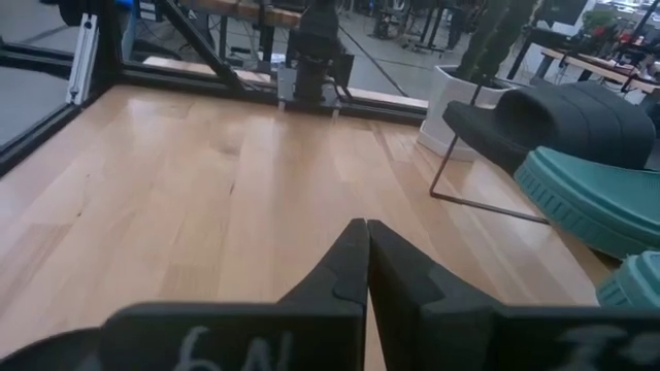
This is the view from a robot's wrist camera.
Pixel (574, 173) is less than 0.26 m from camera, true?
yep
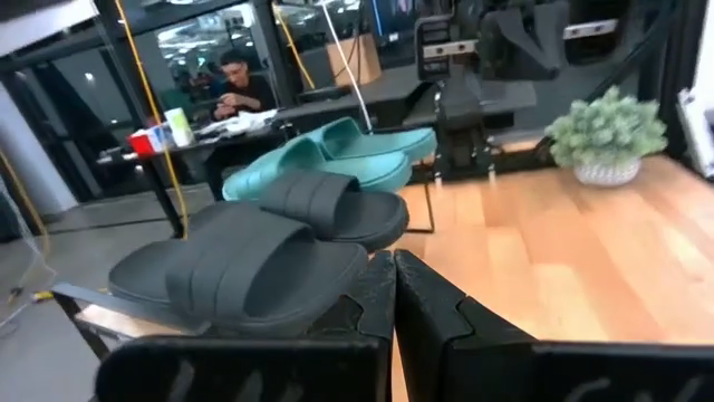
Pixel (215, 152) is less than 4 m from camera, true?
yep
